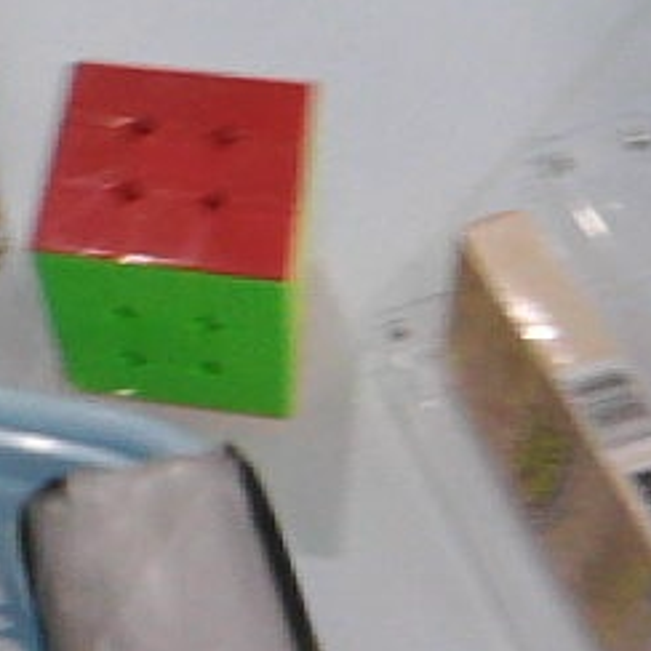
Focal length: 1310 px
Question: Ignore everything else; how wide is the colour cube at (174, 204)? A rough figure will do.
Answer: ~3 in

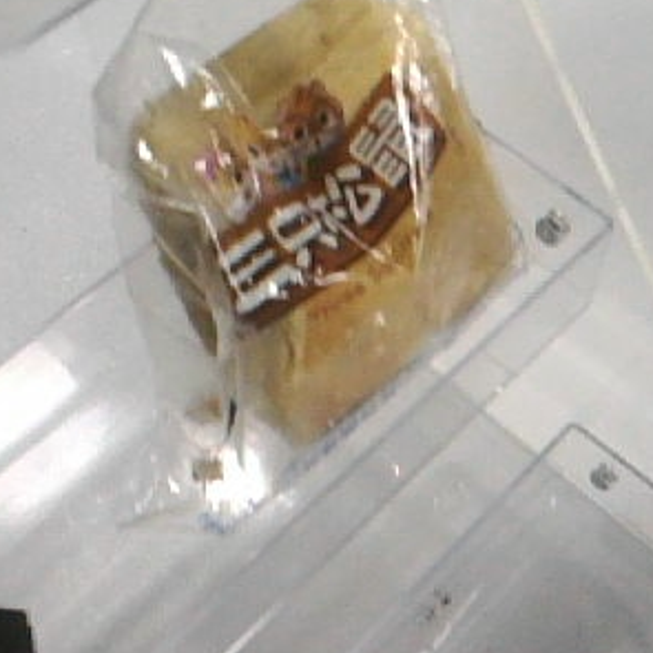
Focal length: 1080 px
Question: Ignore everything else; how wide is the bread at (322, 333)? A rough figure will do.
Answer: ~3 in

